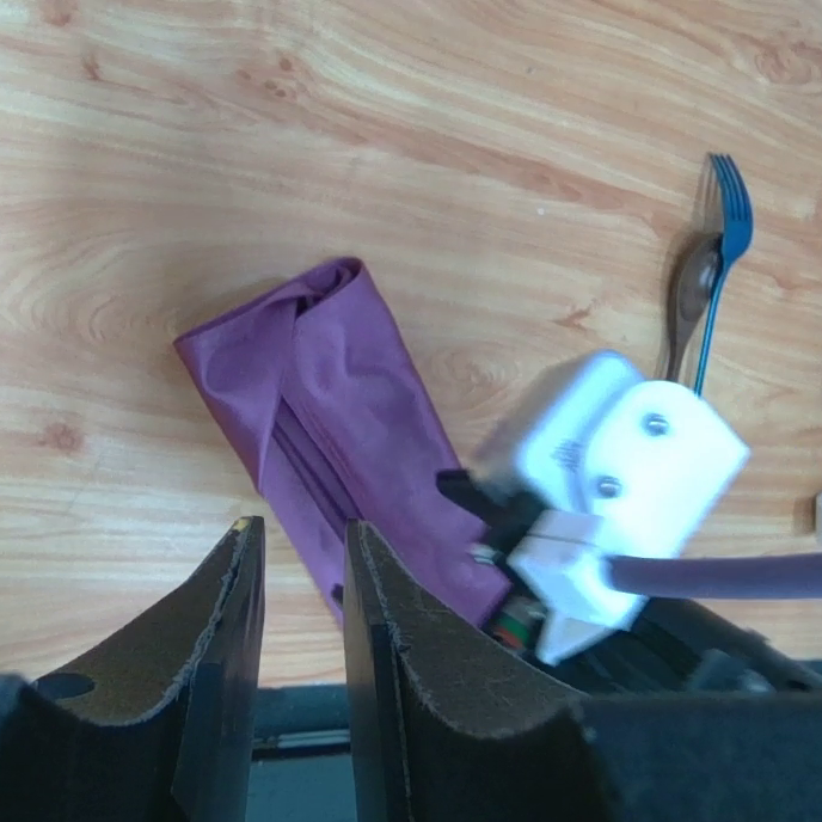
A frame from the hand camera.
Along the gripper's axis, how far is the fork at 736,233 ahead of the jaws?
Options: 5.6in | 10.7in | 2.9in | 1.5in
10.7in
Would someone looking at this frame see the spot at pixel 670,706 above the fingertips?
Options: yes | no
no
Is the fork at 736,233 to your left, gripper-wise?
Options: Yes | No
No
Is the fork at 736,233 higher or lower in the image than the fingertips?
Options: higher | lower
higher
